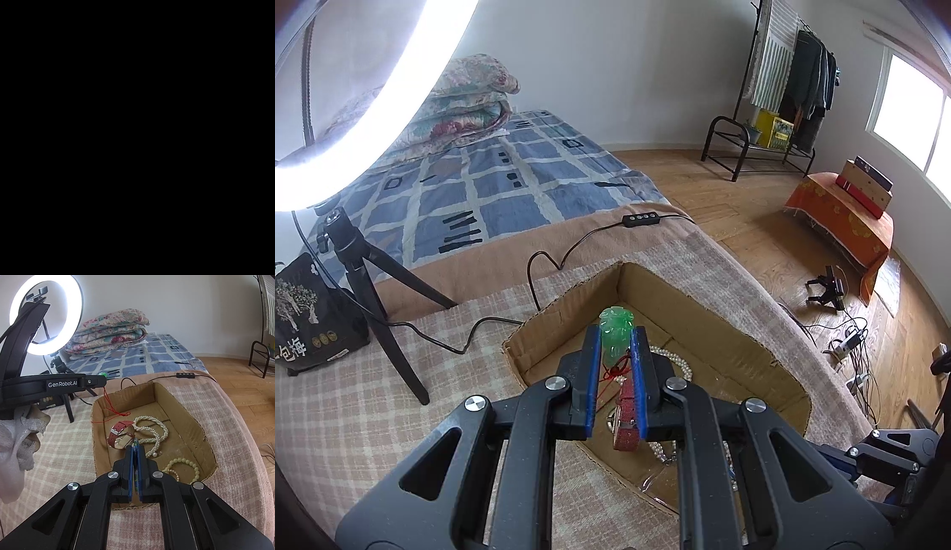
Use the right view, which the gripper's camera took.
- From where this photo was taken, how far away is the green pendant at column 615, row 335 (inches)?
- ~4.6 inches.
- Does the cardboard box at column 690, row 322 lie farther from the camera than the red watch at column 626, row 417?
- Yes.
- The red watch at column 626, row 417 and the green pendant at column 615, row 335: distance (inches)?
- ~3.8 inches.
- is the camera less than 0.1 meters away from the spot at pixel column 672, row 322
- No.
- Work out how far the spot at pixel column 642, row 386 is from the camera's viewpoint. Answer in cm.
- ~7.8 centimeters.
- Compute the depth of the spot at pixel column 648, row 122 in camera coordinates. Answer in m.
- ~1.551 meters.
